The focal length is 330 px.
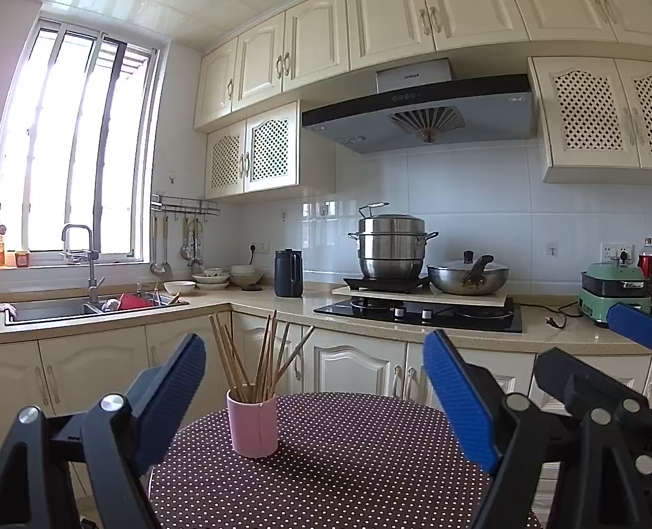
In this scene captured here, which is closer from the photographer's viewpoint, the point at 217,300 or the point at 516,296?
the point at 516,296

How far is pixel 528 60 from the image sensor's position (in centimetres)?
88.2

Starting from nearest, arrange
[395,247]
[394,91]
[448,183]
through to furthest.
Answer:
[394,91]
[395,247]
[448,183]

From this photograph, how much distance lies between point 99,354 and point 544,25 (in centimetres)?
197.2

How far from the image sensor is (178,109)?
1.728m

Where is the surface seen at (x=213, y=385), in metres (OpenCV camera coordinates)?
(-0.503, 0.550, 1.341)

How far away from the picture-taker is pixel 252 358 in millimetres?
1379

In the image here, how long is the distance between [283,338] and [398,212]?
33.17 inches

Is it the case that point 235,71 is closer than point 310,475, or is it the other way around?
point 310,475

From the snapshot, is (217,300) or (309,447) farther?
(217,300)

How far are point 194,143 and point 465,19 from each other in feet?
5.538

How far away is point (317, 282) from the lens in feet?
6.249

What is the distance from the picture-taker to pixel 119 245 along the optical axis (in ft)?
5.183

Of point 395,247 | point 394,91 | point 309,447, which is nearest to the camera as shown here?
point 309,447

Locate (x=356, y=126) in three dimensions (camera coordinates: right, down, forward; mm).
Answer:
(131, -574, 1272)

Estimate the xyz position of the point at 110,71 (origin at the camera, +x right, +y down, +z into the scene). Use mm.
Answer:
(-1282, -1143, 1369)

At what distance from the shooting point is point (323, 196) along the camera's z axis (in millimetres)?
1854

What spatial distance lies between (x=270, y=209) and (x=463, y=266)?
1.355 meters

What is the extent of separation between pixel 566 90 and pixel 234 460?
1.448 meters

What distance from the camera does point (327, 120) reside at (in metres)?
1.208

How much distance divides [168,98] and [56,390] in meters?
1.724

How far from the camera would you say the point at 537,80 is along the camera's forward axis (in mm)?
877

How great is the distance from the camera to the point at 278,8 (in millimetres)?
1399
